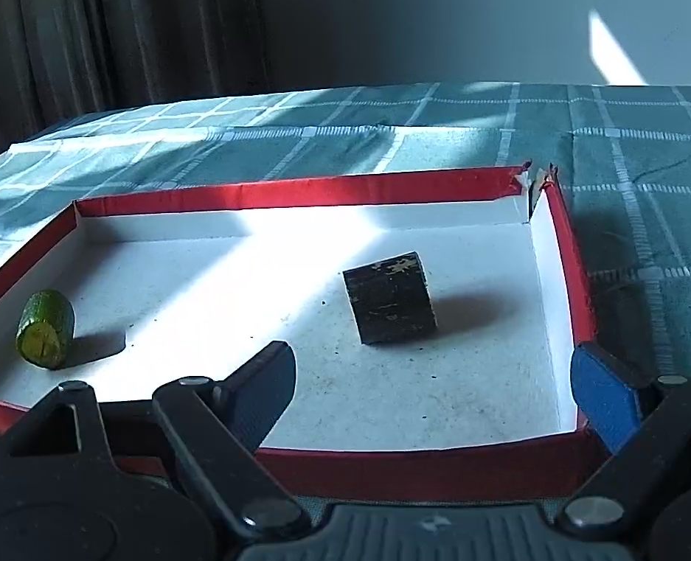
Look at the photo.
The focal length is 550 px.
- more remote of the spot at <574, 265> and the spot at <218, 44>: The spot at <218, 44>
- the spot at <157, 417> distance from the spot at <474, 145>: 15.1 in
- distant one of the spot at <274, 119>, the spot at <157, 417>: The spot at <274, 119>
- relative depth the spot at <667, 99> wrt the spot at <333, 424>: 10.2 in
- the spot at <474, 145> range from camera: 16.6 in
- Distance (the spot at <218, 44>, the spot at <333, 424>): 50.1 in
- the spot at <274, 119> / the spot at <574, 265> distance: 16.7 in
